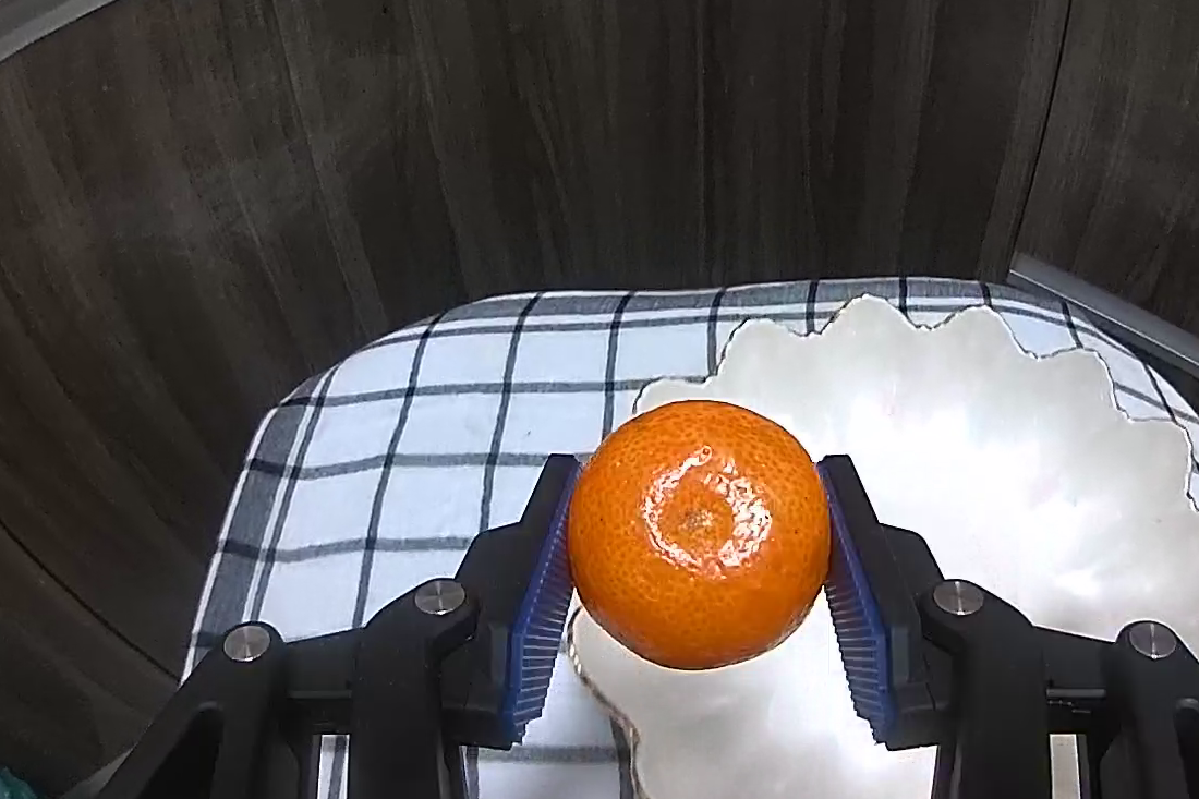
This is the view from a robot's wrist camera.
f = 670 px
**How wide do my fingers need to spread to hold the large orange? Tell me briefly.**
The large orange: about 40 millimeters.

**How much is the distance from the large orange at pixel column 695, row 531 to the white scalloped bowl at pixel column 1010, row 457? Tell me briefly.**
Around 283 millimeters, point to point.

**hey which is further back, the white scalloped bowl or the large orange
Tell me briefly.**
The white scalloped bowl.

